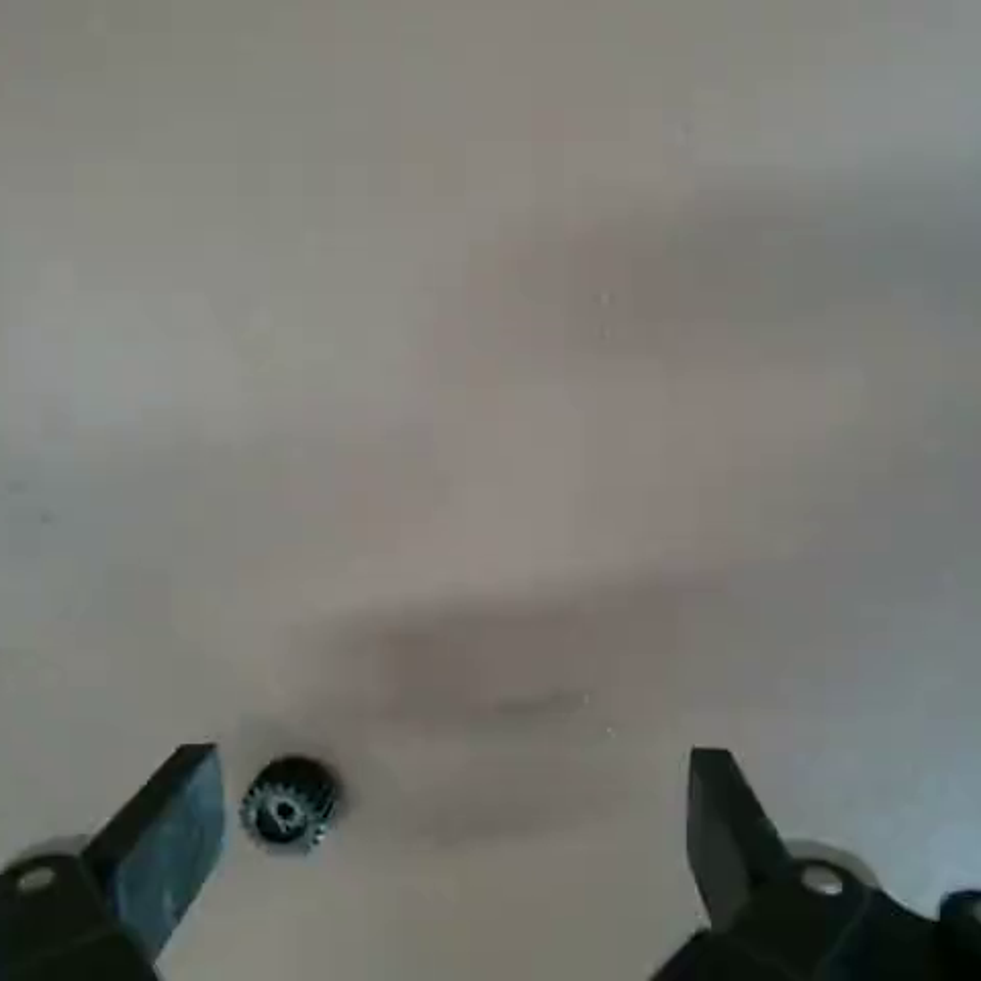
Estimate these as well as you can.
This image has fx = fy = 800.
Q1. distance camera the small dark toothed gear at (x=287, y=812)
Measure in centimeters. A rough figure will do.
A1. 20 cm

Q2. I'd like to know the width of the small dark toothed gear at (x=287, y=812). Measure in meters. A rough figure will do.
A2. 0.02 m

